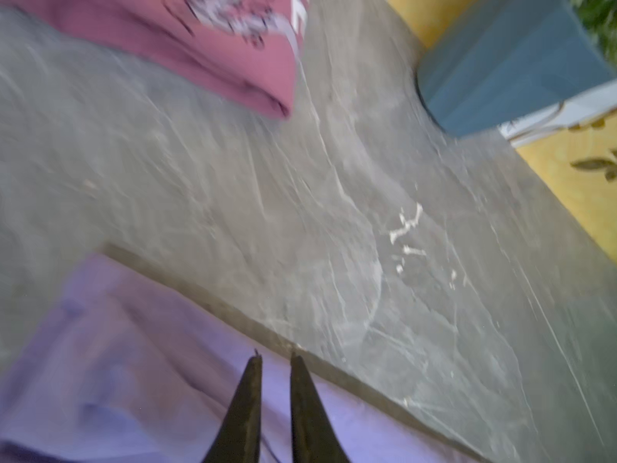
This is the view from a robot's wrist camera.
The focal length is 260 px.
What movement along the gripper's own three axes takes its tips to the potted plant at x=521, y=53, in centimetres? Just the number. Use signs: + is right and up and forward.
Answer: (20.7, 11.0, 18.9)
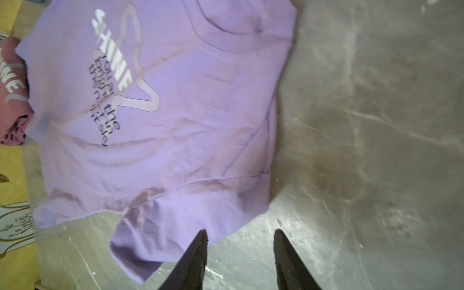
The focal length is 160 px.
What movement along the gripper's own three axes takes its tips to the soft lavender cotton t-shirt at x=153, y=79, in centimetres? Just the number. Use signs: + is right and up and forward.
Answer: (-9.4, 6.8, 13.6)
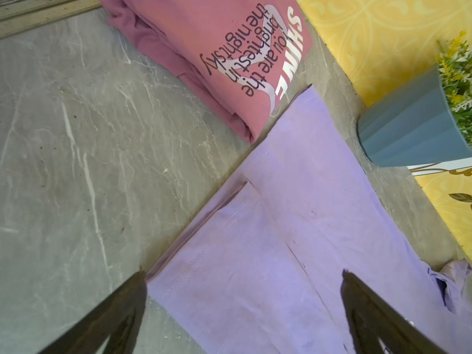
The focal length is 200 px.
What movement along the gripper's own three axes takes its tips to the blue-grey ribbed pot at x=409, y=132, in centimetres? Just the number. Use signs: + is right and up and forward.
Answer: (24.3, 0.7, 21.6)
